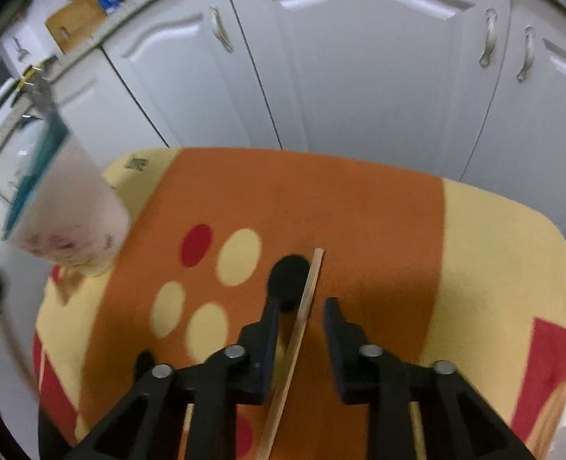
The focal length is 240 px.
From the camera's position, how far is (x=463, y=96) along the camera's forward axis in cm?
27.0

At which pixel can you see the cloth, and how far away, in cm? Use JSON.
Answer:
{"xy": [372, 216], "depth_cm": 15.1}

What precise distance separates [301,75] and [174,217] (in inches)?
14.20

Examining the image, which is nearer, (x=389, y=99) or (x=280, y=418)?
(x=280, y=418)

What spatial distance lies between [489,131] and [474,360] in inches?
16.59

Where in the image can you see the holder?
(66,200)

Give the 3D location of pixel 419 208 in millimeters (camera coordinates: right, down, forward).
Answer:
(92, -16, 145)

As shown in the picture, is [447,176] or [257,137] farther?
[257,137]

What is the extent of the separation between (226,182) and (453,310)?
193mm

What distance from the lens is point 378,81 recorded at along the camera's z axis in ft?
1.094

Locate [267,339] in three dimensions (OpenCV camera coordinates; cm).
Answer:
(-0.6, 4.2, 8.6)

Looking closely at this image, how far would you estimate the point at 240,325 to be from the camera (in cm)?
13.7

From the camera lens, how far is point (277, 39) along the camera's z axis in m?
0.330

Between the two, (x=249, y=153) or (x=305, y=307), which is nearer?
(x=305, y=307)

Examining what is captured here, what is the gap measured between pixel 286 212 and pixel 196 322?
9.8 cm

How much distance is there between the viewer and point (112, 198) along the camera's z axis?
0.630 feet

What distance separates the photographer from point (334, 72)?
1.166 ft

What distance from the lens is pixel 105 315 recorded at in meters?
0.166

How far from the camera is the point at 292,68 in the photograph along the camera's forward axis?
37.8cm
